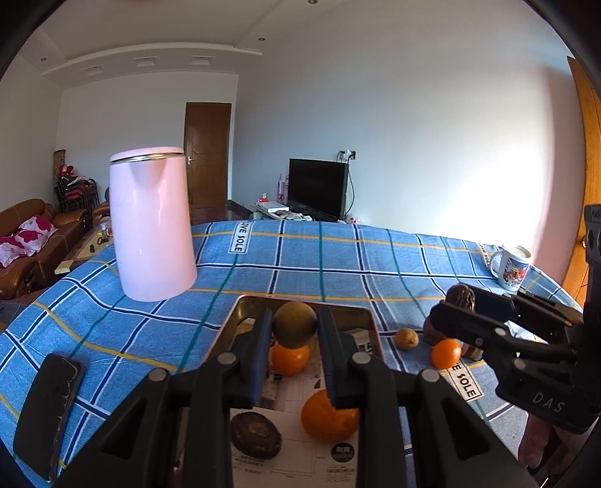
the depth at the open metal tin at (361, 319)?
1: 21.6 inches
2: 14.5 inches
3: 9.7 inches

3

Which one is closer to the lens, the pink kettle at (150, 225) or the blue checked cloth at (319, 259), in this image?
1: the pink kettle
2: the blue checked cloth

1

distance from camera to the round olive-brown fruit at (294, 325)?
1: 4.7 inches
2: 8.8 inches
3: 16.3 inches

1

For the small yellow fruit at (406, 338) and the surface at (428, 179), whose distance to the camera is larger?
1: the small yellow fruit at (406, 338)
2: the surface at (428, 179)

2

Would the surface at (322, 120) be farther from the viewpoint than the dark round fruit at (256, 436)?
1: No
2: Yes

2

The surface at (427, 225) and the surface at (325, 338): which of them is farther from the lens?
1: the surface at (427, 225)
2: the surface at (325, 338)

1

